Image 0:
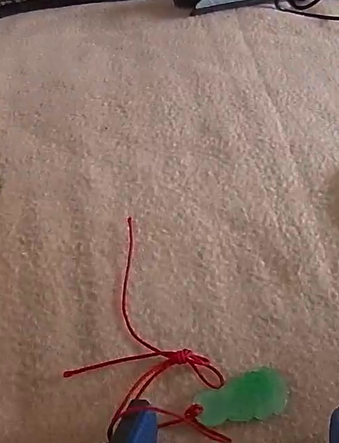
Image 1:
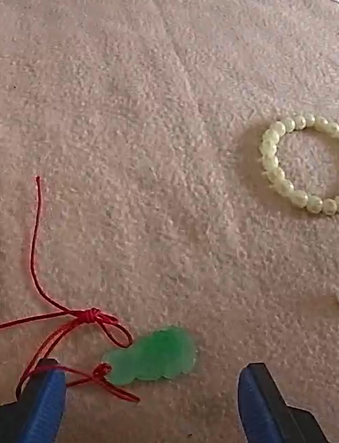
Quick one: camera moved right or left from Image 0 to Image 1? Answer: right
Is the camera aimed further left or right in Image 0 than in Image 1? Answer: left
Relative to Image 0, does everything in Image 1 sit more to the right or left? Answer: left
